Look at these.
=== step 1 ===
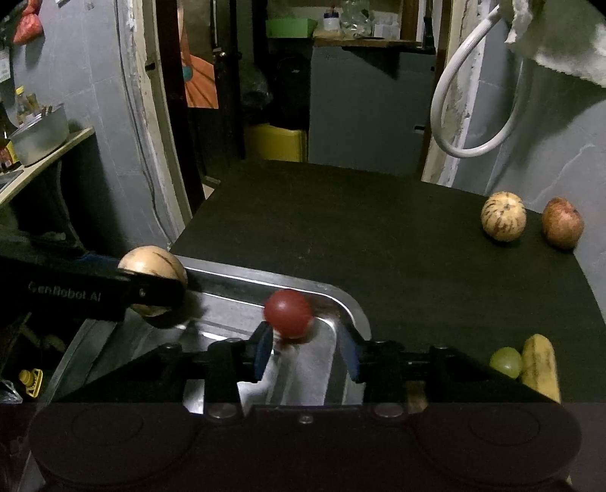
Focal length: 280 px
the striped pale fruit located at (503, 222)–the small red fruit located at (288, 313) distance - 23.0 cm
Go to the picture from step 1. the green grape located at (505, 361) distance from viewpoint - 14.7 cm
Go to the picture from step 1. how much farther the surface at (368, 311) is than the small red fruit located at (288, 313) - 5.3 cm
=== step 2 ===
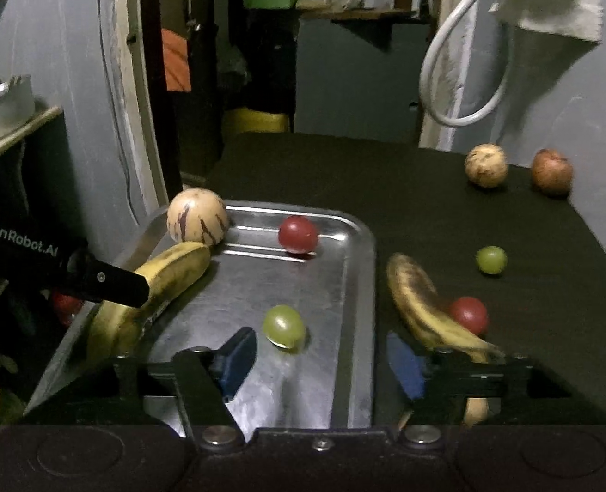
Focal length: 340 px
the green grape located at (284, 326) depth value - 20.7 cm
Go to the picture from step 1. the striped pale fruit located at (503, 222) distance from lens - 23.1 cm
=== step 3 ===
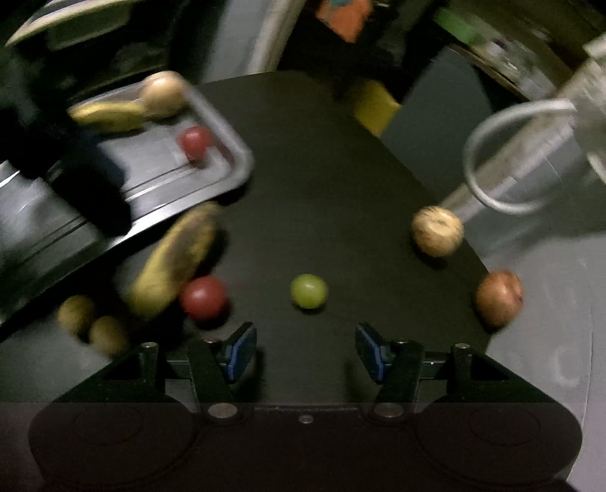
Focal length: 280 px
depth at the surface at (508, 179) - 45.4 cm
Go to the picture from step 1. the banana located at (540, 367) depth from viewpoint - 13.0 cm
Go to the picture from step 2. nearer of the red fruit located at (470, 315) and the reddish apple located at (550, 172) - the red fruit
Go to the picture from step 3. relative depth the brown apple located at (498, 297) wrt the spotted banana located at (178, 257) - 8.7 cm
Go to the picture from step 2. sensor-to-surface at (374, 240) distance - 27.8 cm
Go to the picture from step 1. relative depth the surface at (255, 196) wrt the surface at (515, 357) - 15.6 cm
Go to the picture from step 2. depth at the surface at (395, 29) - 86.5 cm
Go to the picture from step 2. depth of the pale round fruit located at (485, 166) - 34.9 cm
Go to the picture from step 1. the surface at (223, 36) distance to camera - 94.6 cm
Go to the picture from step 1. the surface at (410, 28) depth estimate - 110.8 cm
